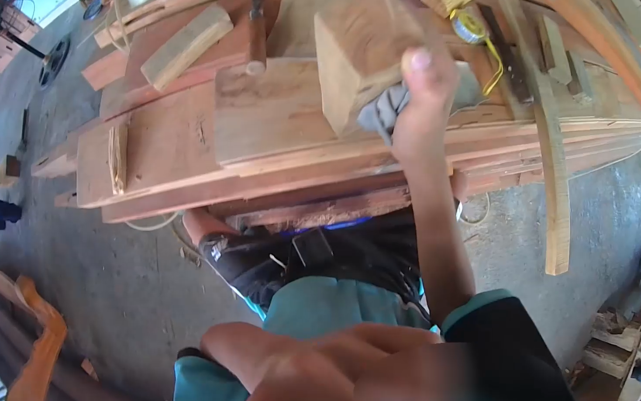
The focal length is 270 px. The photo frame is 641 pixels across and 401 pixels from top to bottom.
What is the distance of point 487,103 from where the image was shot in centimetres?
36.5

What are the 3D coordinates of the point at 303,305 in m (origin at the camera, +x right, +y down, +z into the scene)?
(-0.019, 0.110, 0.269)

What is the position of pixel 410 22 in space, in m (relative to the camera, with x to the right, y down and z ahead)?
(0.046, -0.094, 0.113)

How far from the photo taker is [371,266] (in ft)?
1.375

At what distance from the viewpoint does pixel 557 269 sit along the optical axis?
317 mm

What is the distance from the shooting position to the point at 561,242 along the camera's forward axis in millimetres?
318

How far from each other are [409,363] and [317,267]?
32.5 cm

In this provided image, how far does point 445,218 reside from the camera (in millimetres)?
213

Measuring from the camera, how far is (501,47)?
0.358 meters

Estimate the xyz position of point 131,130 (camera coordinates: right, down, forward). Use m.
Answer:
(-0.363, -0.128, 0.405)

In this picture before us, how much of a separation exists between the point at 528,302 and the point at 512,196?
0.584 meters

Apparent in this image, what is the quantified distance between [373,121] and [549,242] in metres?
0.405

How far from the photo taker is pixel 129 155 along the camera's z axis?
40.0 cm

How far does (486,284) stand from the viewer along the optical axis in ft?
3.363

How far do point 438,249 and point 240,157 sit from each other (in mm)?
290

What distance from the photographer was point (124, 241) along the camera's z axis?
1016 millimetres

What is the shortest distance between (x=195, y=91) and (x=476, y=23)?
0.511 m
